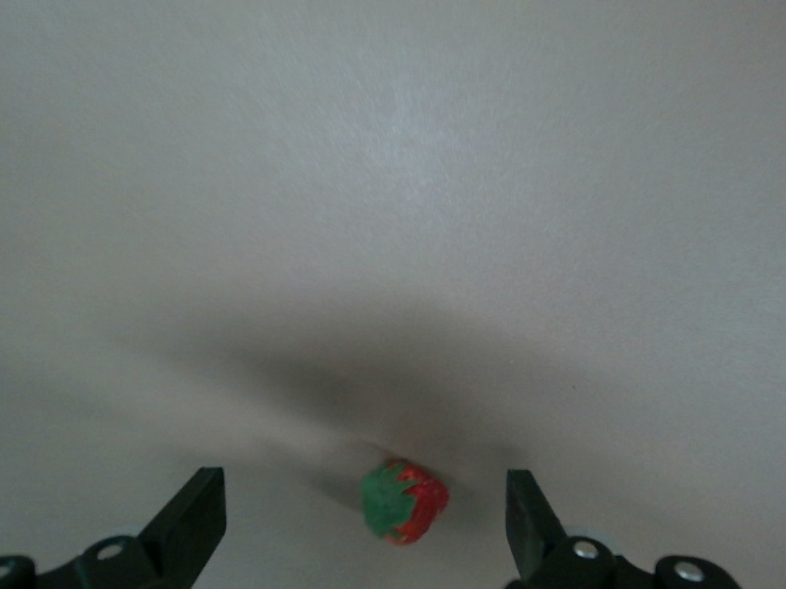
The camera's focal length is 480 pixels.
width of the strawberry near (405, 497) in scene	3.2 cm
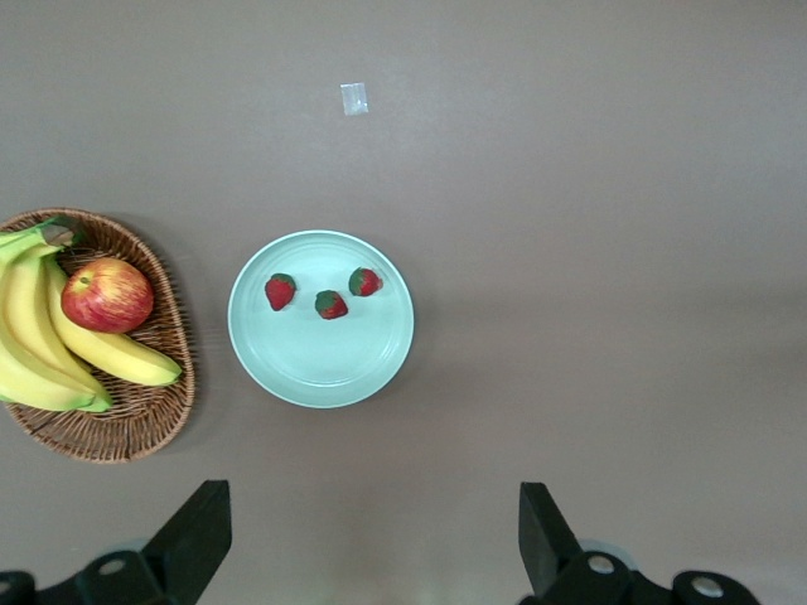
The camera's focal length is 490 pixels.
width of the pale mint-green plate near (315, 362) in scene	19.9 cm
